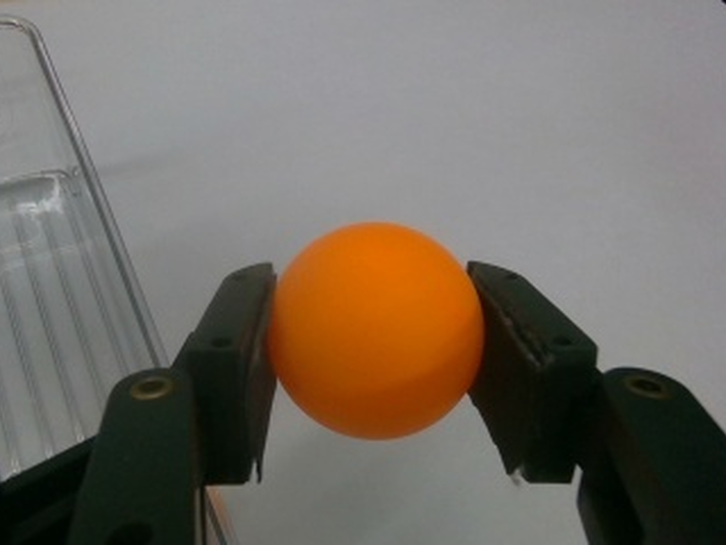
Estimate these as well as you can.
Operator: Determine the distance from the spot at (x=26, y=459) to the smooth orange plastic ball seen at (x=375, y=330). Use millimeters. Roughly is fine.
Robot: Roughly 149 millimeters
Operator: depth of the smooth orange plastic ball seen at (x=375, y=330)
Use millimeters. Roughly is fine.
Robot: Roughly 74 millimeters
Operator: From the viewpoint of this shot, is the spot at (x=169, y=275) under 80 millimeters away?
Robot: No
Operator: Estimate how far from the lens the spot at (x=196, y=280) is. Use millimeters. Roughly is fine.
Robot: Roughly 203 millimeters
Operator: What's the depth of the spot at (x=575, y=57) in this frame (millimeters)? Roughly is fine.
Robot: Roughly 373 millimeters
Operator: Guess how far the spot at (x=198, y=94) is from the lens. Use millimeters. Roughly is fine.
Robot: Roughly 251 millimeters
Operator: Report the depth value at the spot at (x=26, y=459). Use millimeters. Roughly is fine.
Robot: Roughly 154 millimeters
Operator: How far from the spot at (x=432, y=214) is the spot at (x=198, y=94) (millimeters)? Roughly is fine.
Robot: Roughly 137 millimeters
